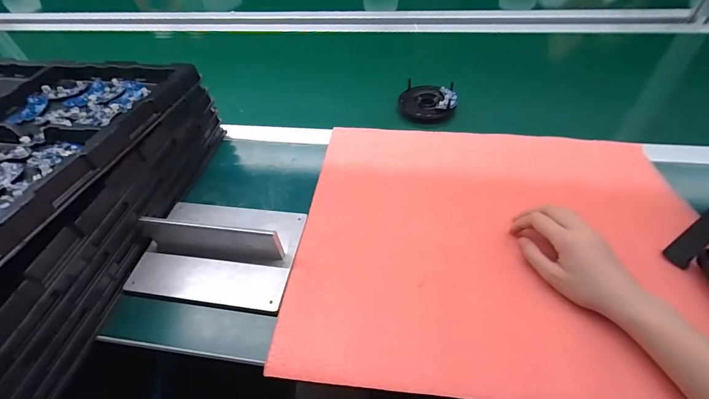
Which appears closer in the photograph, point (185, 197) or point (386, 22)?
point (185, 197)

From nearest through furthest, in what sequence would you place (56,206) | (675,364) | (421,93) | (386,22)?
(675,364) → (56,206) → (421,93) → (386,22)

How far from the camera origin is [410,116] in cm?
61.8

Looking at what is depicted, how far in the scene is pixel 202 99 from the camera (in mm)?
554

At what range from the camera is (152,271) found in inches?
17.09

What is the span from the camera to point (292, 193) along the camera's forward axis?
513mm

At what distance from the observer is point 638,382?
317 mm

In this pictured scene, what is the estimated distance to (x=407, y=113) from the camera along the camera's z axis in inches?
24.40

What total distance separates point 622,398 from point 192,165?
597 millimetres

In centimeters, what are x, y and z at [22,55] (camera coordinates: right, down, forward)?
(-110.0, -47.7, 114.3)

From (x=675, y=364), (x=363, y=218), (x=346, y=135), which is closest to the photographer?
(x=675, y=364)

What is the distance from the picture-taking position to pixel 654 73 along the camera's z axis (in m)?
0.98

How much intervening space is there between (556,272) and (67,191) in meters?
0.52

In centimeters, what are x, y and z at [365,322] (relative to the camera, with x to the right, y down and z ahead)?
(1.2, 13.5, 37.7)

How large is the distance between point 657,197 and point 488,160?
0.706ft

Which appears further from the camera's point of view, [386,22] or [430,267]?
[386,22]

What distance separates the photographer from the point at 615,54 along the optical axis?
1.16 m

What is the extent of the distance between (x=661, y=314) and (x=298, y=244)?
378 millimetres

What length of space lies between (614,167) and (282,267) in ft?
1.53

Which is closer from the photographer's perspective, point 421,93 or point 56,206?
point 56,206

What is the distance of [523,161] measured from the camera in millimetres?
541

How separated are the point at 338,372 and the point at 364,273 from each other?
0.11m

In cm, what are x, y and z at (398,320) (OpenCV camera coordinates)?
(4.8, 13.2, 37.6)
